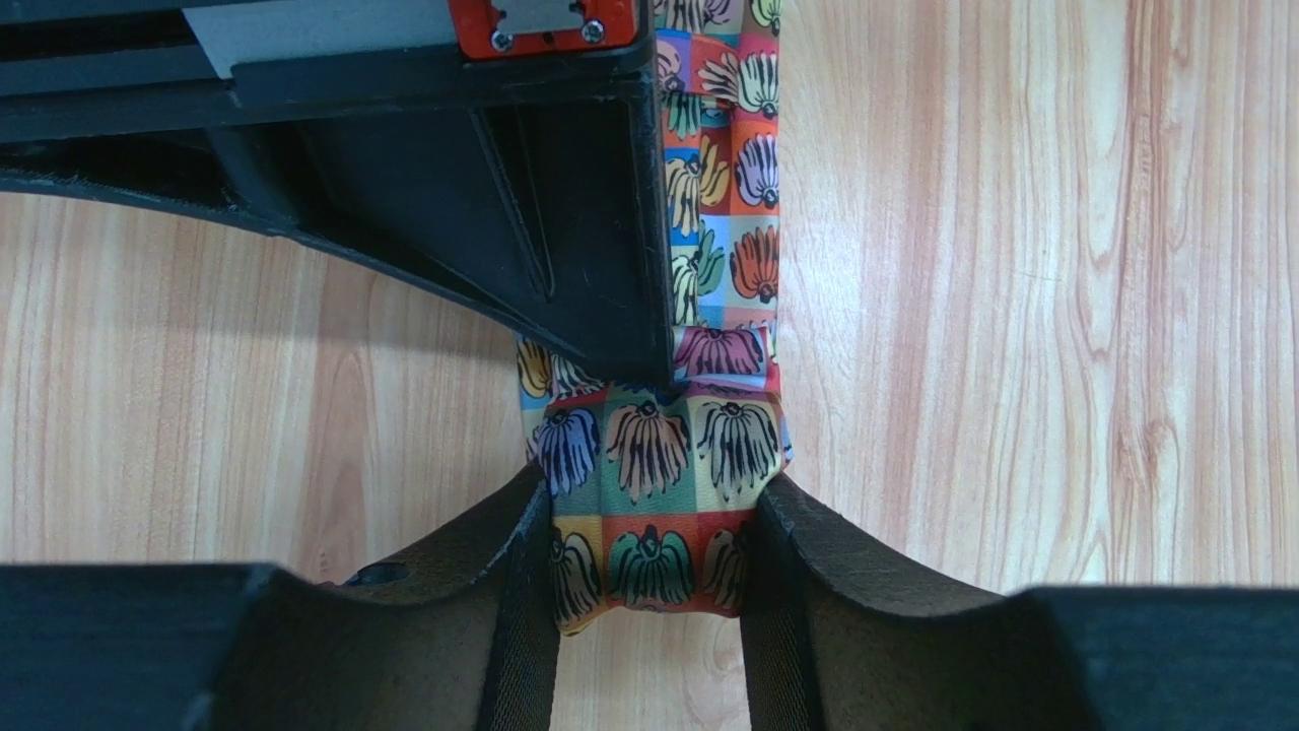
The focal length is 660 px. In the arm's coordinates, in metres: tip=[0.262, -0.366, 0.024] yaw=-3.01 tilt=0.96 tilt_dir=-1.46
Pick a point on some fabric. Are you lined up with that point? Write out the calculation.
Fabric: at (661, 460)
Spot straight below the gripper: (655, 455)
Offset right in the image ~ 0.000 m
Offset up in the image ~ 0.000 m
Image right, in the arm's axes = (cos(yaw), sin(yaw)) = (cos(-3.01), sin(-3.01)) = (-0.991, -0.131)
Image up, in the arm's axes = (-sin(yaw), cos(yaw)) = (0.131, -0.991)
Move = offset right * image right + offset up * image up = 0.000 * (-0.991, -0.131) + 0.000 * (0.131, -0.991) = (0.000, 0.000) m
Target = tip + move = (0.262, -0.366) + (0.000, 0.000) = (0.262, -0.366) m
Length of the move = sqrt(0.000**2 + 0.000**2) = 0.000 m
Lined up (within 0.02 m)? 0.000 < 0.02, so yes
